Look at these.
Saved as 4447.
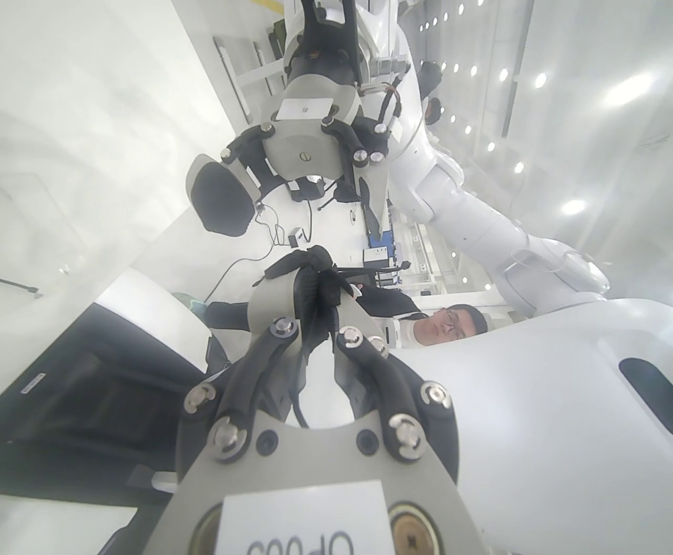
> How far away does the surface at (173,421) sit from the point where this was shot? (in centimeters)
Maybe 57.0 cm.
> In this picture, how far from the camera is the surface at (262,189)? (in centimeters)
19.1 cm, roughly.
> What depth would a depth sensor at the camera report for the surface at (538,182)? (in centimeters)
402.8 cm or so.
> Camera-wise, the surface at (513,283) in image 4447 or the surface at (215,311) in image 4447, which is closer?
The surface at (513,283) in image 4447 is closest.
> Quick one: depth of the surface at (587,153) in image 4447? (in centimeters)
Close to 331.7 cm.
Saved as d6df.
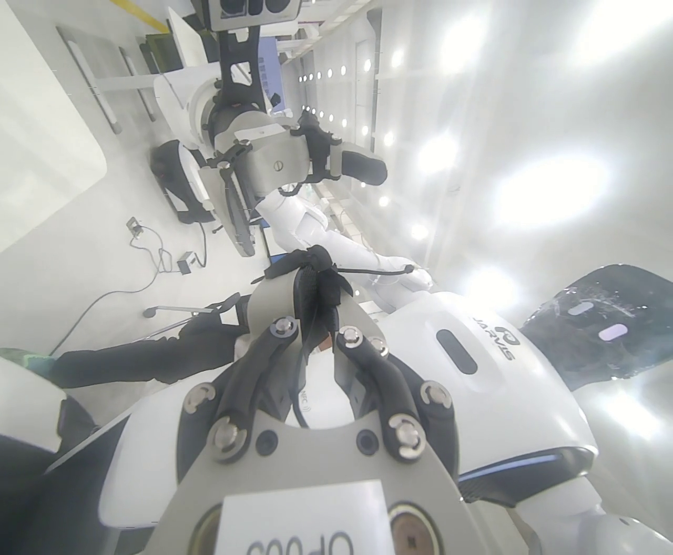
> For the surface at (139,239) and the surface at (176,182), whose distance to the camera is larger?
the surface at (176,182)
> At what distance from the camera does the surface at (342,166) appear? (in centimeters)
Somewhere near 19.4 cm.
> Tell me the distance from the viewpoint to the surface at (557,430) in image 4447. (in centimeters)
About 22.4 cm from the camera.
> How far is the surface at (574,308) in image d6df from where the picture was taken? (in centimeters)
Estimated at 41.2 cm.
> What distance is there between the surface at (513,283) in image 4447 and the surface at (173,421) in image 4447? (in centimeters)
It comes to 79.5 cm.
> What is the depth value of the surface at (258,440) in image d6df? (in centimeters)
Around 6.1 cm.
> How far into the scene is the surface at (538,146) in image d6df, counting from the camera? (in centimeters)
313.5 cm from the camera.
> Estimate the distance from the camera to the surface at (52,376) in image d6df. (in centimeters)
It's 76.2 cm away.
